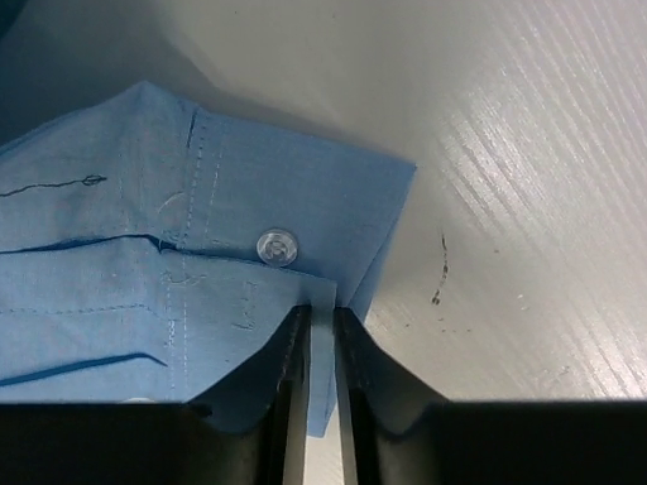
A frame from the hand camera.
Can you tell if the point at x=70, y=306 is more than 6.4 centimetres away from the camera? True or false?
true
depth of the point at x=94, y=17
[cm]
12.2 centimetres
Could you figure out which of the point at x=516, y=371 and the point at x=483, y=137 is farther away?
the point at x=516, y=371
What's the depth of the point at x=646, y=68 in this frame? [cm]
11.4 centimetres
Based on this photo, what's the distance between the point at x=522, y=182 and the point at x=516, y=371? [cm]
6.4 centimetres
What's the depth of the point at x=522, y=182 in this frame? [cm]
12.9 centimetres
The point at x=94, y=17 to the point at x=483, y=137, how far? [cm]
10.1 centimetres
How far apart, point to point, are the point at x=70, y=306 and the point at x=460, y=38? [cm]
12.8 centimetres
